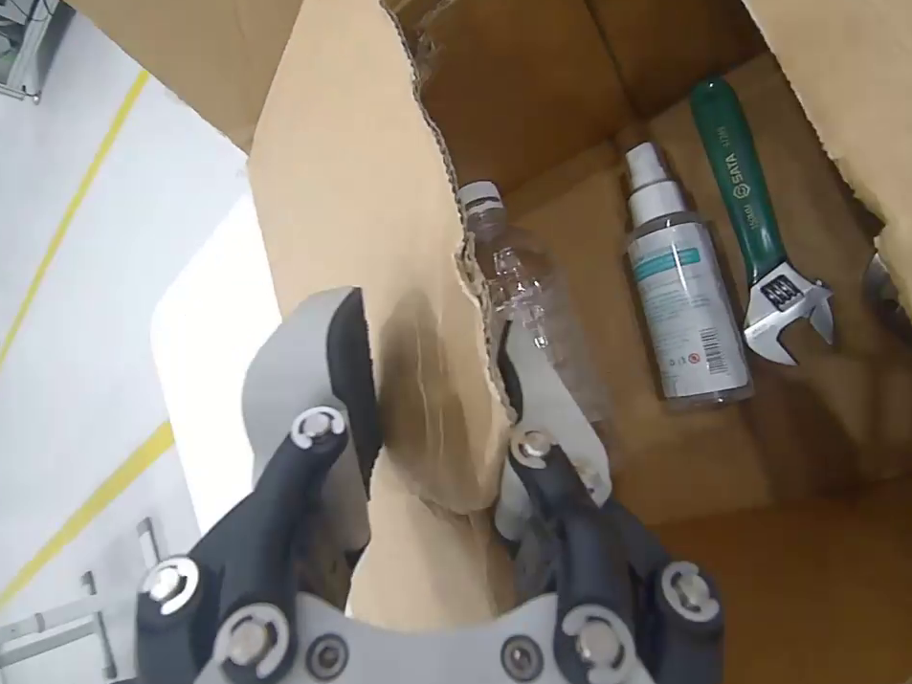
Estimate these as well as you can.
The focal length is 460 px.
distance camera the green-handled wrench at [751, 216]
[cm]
21.8 cm.
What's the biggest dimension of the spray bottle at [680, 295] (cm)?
13.9 cm.
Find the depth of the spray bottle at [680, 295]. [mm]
219 mm.
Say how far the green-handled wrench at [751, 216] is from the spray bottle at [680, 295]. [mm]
53 mm.
